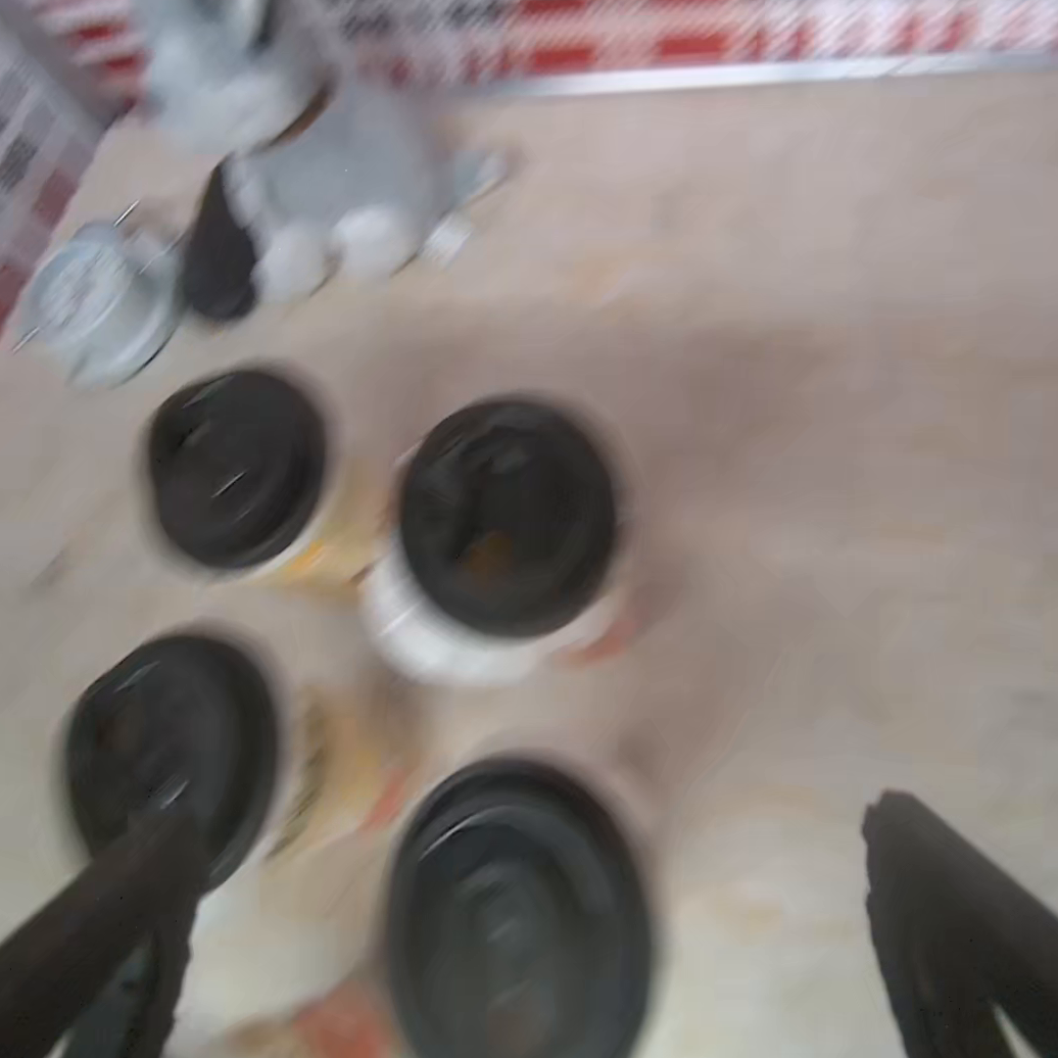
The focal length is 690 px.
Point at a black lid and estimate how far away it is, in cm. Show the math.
Location: (516, 925)
Opposite edges: (386, 926), (651, 926)
Size in pixels = 651 - 386 = 265 px
True size: about 7.8 cm
Distance = focal length * true size / size in pixels = 690 * 7.8 / 265 = 20.3 cm
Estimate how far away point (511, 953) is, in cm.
19.6
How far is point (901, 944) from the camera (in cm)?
8.6
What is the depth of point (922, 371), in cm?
41.9
